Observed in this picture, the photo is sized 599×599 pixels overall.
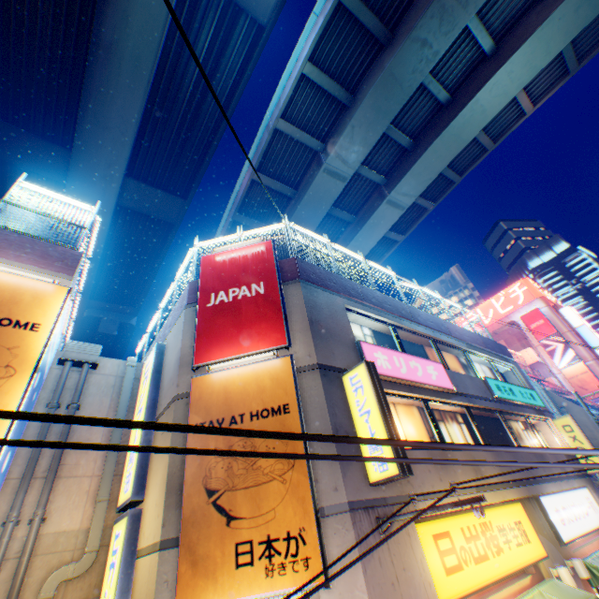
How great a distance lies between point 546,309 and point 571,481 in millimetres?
41825

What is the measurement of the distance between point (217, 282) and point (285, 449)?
18.4 feet

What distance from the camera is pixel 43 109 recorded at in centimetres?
1644

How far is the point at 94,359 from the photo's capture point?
10.0 m

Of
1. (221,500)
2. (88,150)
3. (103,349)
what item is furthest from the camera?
(103,349)

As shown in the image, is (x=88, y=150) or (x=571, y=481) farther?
(x=88, y=150)

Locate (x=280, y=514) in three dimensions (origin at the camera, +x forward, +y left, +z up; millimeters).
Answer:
(5680, 364, -4073)

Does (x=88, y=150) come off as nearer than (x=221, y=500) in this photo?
No

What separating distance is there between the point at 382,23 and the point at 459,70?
5439 millimetres

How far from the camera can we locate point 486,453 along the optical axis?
32.3ft

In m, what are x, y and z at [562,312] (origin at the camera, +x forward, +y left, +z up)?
(44.50, -39.15, -1.88)

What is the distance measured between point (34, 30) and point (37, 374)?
57.8 ft

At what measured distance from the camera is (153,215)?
22.2 m

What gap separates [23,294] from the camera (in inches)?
273

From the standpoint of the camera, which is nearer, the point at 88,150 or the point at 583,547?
the point at 583,547

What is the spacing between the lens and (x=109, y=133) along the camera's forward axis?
54.1 feet

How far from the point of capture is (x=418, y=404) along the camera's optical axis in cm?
1037

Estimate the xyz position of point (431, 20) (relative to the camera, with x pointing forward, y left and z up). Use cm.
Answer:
(1398, -618, 1304)

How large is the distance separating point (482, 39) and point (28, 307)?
2303 centimetres

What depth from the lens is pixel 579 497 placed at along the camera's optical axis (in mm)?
12250

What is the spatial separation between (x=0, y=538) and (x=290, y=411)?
7.24m

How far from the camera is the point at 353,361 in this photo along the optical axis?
28.2ft

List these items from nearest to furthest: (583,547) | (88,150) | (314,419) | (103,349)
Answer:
(314,419), (583,547), (88,150), (103,349)
